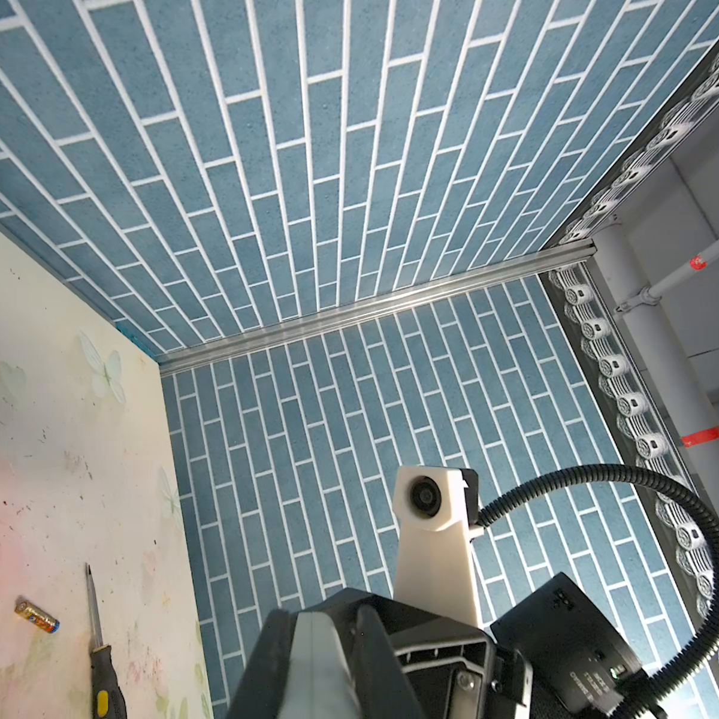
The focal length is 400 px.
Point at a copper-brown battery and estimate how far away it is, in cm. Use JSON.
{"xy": [24, 607], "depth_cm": 32.5}
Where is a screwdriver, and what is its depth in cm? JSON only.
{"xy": [108, 695], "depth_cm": 38.2}
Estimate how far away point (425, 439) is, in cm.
80.1
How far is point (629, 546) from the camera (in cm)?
73.6
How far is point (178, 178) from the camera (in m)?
0.457
